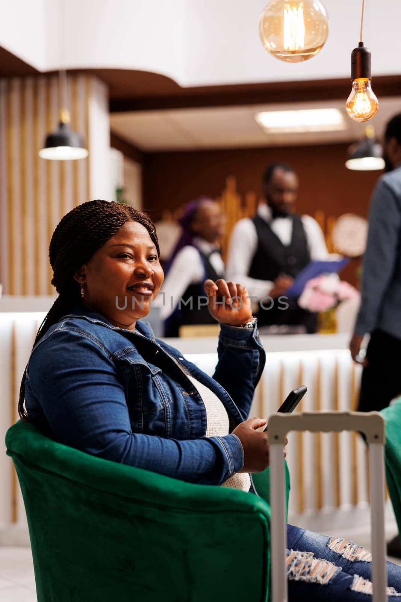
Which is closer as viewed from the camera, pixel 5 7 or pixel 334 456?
pixel 334 456

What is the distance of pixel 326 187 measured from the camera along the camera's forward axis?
781 centimetres

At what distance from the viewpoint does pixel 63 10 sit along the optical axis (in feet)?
13.6

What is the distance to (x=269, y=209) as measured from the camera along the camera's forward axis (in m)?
4.63

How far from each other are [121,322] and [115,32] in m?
3.25

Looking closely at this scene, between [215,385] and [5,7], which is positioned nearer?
[215,385]

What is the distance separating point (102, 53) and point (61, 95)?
46 centimetres

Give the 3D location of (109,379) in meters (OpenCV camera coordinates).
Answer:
(-0.16, 0.14, 1.17)

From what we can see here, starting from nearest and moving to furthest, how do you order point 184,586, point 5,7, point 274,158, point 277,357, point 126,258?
point 184,586 → point 126,258 → point 277,357 → point 5,7 → point 274,158

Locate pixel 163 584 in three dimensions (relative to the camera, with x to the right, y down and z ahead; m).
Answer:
(-0.06, 0.45, 1.07)

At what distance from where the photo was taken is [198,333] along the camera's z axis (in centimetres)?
290

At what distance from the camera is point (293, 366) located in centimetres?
285

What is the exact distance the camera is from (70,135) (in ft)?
13.0

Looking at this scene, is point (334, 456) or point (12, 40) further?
point (12, 40)

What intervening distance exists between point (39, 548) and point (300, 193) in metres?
7.00

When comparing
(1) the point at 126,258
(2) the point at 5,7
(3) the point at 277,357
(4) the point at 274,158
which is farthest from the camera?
(4) the point at 274,158

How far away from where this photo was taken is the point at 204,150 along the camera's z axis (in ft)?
26.4

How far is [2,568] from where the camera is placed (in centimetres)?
254

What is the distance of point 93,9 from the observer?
414 centimetres

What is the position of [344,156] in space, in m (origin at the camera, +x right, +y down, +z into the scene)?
(1.67, -1.68, 7.80)

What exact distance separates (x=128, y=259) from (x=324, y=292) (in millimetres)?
1900

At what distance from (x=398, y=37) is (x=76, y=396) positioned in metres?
3.89

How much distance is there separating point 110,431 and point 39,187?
3.66 meters
